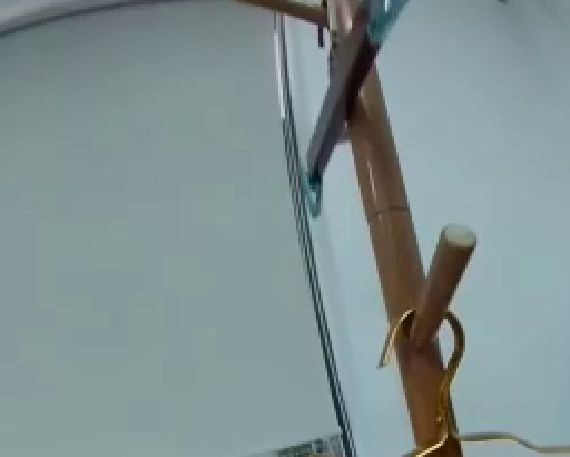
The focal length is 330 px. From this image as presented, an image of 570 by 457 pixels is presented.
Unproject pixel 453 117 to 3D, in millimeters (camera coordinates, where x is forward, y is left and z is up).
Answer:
(1012, -506, 386)

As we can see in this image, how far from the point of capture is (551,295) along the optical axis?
2.624ft

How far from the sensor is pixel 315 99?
99.0 centimetres

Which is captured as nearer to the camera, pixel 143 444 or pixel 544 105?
pixel 143 444

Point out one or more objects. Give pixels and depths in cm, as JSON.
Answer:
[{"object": "stand", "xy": [424, 348], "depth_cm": 19.0}]

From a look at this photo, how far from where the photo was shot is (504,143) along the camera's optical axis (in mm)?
997

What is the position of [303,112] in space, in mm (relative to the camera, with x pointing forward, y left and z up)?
(1064, -45, 349)

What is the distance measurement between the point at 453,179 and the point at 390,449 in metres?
0.778

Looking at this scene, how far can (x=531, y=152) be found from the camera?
1.000 metres

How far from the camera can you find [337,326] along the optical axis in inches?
34.16

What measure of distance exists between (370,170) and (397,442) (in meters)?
0.704

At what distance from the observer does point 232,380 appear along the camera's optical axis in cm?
88.4

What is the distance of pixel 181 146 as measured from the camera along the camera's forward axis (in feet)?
3.714

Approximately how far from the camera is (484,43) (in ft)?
3.892

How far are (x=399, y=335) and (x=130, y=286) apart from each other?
3.027 ft

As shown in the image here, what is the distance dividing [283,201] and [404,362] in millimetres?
904

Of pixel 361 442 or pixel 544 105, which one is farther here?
pixel 544 105

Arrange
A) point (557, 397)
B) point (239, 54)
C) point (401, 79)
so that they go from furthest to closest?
point (239, 54)
point (401, 79)
point (557, 397)
